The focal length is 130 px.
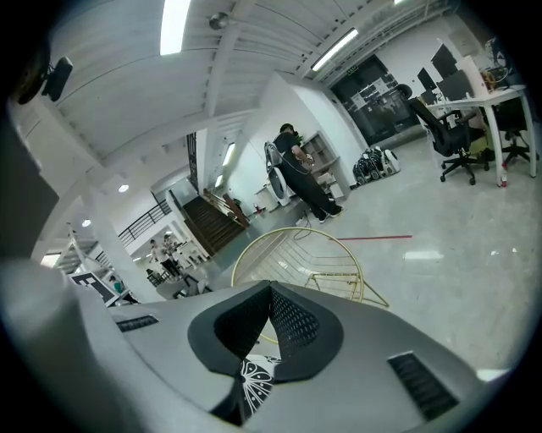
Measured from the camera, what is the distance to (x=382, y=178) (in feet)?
5.695

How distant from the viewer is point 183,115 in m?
1.579

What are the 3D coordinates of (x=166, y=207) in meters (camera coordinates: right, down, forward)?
(-6.258, -0.560, 6.449)

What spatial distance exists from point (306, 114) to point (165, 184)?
29.361 ft

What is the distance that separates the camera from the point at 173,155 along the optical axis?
591.8 cm

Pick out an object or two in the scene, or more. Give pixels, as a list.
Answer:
- patterned cushion (253,381)
- gold wire chair (326,259)

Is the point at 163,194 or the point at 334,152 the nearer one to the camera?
the point at 334,152

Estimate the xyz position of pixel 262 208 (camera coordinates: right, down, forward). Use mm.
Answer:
(-350, -339, 5103)

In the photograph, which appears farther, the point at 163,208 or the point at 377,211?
the point at 163,208

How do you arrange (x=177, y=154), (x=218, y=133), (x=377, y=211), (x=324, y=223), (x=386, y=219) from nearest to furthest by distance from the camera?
1. (x=386, y=219)
2. (x=377, y=211)
3. (x=324, y=223)
4. (x=218, y=133)
5. (x=177, y=154)

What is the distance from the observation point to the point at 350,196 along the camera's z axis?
2015 mm

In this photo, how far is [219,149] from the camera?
3.552 m

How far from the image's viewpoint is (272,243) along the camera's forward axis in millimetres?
2235

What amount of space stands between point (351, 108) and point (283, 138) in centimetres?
353.7

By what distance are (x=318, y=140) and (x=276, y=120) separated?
107.1cm

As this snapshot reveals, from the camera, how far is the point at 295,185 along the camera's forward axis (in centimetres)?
166.2

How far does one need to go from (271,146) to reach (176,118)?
1.749 meters

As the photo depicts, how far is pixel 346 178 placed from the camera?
2.143 m
